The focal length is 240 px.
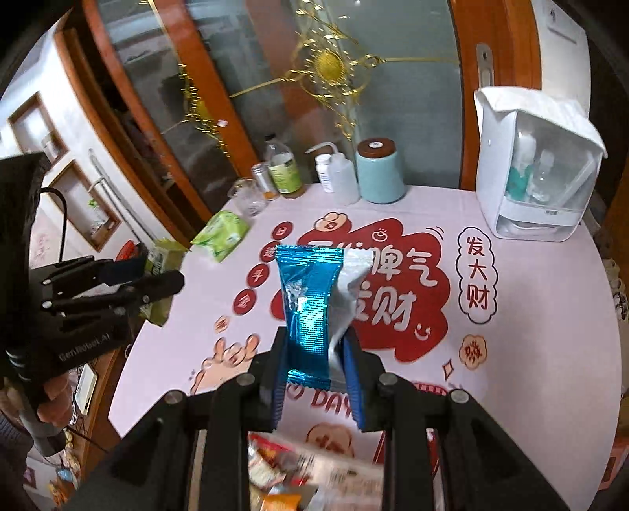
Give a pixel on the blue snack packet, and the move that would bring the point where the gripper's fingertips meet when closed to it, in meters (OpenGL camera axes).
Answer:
(309,307), offset (-0.004, 0.020, 0.020)

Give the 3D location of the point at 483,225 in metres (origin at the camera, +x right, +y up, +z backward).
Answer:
(0.363, 0.096, -0.420)

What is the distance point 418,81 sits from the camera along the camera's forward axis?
36.5 centimetres

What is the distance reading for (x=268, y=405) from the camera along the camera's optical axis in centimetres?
6.8

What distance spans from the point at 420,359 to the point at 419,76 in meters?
0.56

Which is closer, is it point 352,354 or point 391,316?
point 352,354

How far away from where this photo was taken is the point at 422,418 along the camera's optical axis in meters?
0.06

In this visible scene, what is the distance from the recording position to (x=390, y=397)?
69 millimetres

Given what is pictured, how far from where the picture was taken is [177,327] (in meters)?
0.49

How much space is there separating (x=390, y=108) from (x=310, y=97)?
0.646 ft

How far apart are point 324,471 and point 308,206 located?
0.57 m

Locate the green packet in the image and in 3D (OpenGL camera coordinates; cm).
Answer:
[161, 260], at (-11.6, 0.8, -15.5)

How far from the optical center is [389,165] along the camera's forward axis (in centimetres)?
46.0

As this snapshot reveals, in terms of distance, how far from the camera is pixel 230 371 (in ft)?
1.28

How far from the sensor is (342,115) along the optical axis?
499mm

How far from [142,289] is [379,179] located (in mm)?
491

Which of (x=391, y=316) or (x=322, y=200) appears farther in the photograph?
(x=322, y=200)

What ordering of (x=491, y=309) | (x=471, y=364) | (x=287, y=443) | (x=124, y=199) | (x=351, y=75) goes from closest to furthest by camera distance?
1. (x=287, y=443)
2. (x=471, y=364)
3. (x=491, y=309)
4. (x=351, y=75)
5. (x=124, y=199)

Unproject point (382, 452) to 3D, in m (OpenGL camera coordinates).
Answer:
(0.093, -0.251, -0.251)
